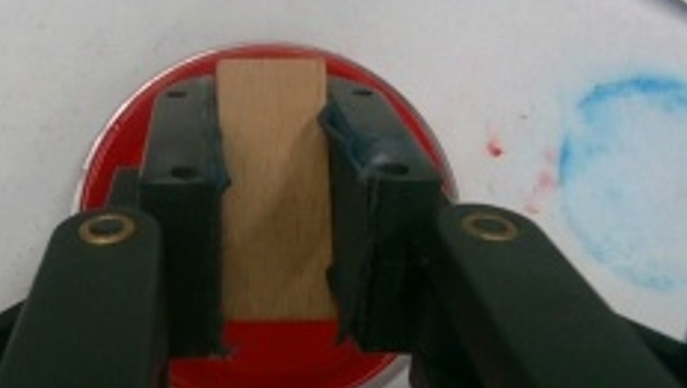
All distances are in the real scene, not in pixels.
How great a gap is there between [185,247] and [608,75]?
0.121 m

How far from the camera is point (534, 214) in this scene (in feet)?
0.502

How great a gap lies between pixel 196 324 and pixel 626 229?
0.353ft

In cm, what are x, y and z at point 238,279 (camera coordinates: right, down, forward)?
(-1.6, 1.3, 9.7)

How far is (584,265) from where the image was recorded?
5.95 inches

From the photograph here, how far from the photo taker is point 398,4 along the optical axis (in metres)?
0.162

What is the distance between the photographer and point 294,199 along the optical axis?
0.323ft

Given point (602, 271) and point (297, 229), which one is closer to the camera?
point (297, 229)

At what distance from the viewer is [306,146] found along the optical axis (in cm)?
9.9

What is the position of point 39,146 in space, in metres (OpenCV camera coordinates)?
(-0.072, -0.011, 0.144)

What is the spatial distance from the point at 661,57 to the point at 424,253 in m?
0.110

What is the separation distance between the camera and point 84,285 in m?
0.064

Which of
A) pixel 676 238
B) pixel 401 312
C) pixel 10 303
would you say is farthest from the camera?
pixel 676 238

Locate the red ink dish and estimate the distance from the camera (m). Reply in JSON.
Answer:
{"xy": [256, 365], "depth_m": 0.125}

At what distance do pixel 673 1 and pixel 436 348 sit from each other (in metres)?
0.127

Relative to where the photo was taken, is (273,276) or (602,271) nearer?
(273,276)

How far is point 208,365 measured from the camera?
123mm

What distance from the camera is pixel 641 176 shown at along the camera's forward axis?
15.8 centimetres
